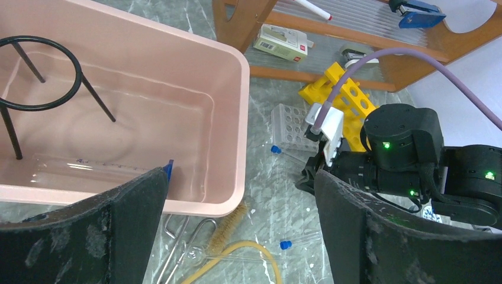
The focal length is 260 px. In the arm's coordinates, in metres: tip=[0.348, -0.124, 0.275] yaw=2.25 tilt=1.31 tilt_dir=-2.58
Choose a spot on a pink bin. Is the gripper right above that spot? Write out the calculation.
Pink bin: pixel (237, 118)
Going straight down, the gripper lands at: (195, 203)
Error right in the image: about 0.042 m
Error up in the image: about 0.104 m
Image right, in the arm's axes = (cos(yaw), sin(yaw)) = (cos(2.25), sin(2.25)) = (-0.628, 0.778)
Image up, in the arm's axes = (-sin(yaw), cos(yaw)) = (-0.778, -0.628)
Move = error right * image right + error up * image up = 0.042 * (-0.628, 0.778) + 0.104 * (-0.778, -0.628) = (-0.107, -0.033) m
Target = tip + move = (0.348, -0.124) + (-0.107, -0.033) = (0.241, -0.157) m
Distance to move = sqrt((-0.107)^2 + (-0.033)^2) = 0.112 m
Lined up (within 0.02 m)? 0.112 >= 0.02, so no
